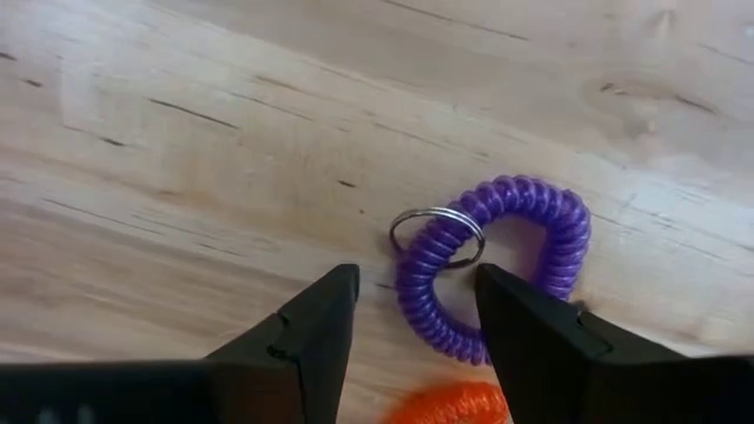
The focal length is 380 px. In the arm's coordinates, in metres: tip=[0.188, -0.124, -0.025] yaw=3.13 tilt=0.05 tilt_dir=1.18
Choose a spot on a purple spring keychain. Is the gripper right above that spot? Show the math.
Purple spring keychain: at (522, 196)
Where the gripper would land: (417, 278)
Gap right in the picture ≈ 0.024 m
Gap up in the picture ≈ 0.028 m
Picture right, in the arm's axes = (cos(yaw), sin(yaw)) = (cos(3.13), sin(3.13)) = (-1.000, 0.012)
Picture up, in the arm's axes = (-sin(yaw), cos(yaw)) = (-0.012, -1.000)
Move = gap right × picture right + gap up × picture up = 0.024 × (-1.000, 0.012) + 0.028 × (-0.012, -1.000) = (-0.024, -0.028) m
New position = tip + move = (0.188, -0.124) + (-0.024, -0.028) = (0.164, -0.152) m
Length of the move = √((-0.024)² + (-0.028)²) = 0.037 m
Lined up (within 0.02 m)? 0.037 ≥ 0.02, so no
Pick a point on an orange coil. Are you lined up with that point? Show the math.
Orange coil: at (467, 402)
Where the gripper would land: (417, 278)
Gap right in the picture ≈ 0.016 m
Gap up in the picture ≈ -0.039 m
Picture right, in the arm's axes = (cos(yaw), sin(yaw)) = (cos(3.13), sin(3.13)) = (-1.000, 0.012)
Picture up, in the arm's axes = (-sin(yaw), cos(yaw)) = (-0.012, -1.000)
Move = gap right × picture right + gap up × picture up = 0.016 × (-1.000, 0.012) + (-0.039) × (-0.012, -1.000) = (-0.016, 0.039) m
New position = tip + move = (0.188, -0.124) + (-0.016, 0.039) = (0.172, -0.085) m
Length of the move = √((-0.016)² + 0.039²) = 0.042 m
Lined up (within 0.02 m)? 0.042 ≥ 0.02, so no
